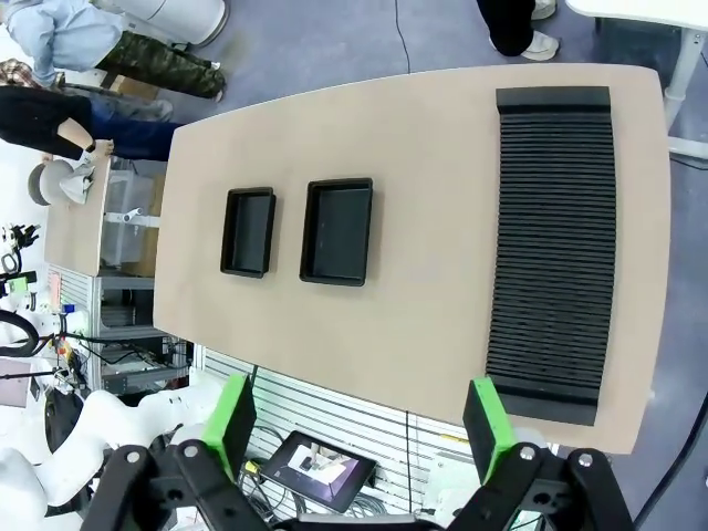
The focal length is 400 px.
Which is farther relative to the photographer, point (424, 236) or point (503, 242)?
point (424, 236)

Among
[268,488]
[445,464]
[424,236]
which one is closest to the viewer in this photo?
[424,236]

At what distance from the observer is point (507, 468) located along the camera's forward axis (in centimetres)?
8.5

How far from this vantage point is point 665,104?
0.80m

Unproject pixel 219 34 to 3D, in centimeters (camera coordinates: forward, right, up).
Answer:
(235.2, -95.2, 171.0)

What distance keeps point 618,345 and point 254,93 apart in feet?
7.28

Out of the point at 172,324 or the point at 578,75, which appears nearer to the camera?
the point at 578,75

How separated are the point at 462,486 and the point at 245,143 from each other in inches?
35.10

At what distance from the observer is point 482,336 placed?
0.59 meters

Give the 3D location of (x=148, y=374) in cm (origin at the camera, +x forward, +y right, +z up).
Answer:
(201.8, -117.1, -56.9)

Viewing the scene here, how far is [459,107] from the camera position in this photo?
0.61 m

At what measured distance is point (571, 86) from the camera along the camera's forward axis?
47.2 centimetres

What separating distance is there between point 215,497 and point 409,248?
603 mm

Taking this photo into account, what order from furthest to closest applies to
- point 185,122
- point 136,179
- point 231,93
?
point 185,122, point 231,93, point 136,179

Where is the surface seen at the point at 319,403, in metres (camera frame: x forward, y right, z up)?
(0.921, -0.082, -0.309)

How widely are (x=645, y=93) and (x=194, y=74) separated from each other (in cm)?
226.3

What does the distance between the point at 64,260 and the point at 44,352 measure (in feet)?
2.04

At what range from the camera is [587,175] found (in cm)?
48.6

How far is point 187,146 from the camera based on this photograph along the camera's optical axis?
1.01 metres

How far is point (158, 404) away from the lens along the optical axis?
929 millimetres

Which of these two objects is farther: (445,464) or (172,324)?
(172,324)

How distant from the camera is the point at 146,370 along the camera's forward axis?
2042mm

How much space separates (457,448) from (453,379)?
22.3 centimetres
